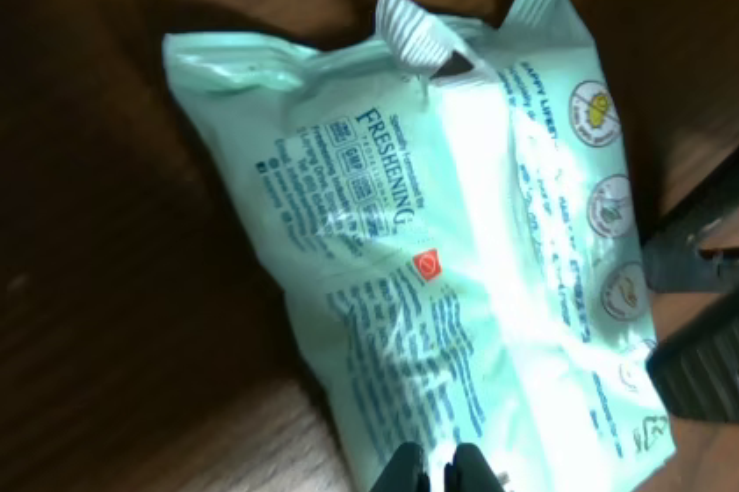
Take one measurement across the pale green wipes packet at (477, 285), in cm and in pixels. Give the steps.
Actual size ≈ 7.3 cm
Opposite edges: (293, 328), (637, 249)
Size in pixels = sqrt((637 - 293)^2 + (328 - 249)^2) = 353 px
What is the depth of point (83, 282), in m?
0.101
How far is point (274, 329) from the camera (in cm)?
11.5
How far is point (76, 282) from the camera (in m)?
0.100
